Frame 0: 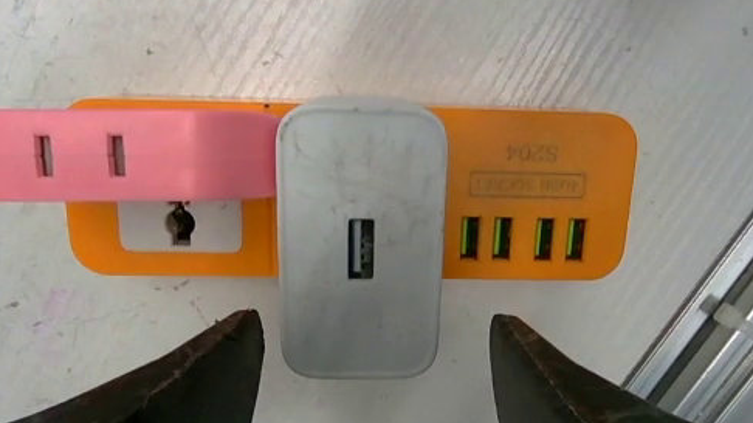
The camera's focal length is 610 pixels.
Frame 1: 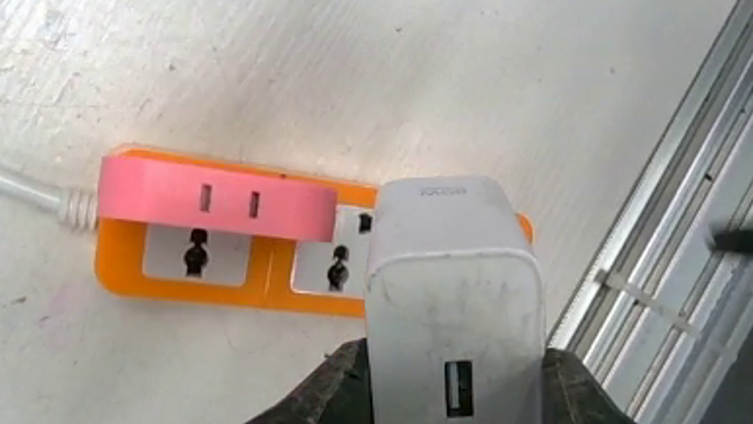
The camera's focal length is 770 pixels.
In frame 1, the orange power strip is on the left.
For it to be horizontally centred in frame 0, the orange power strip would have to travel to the left.
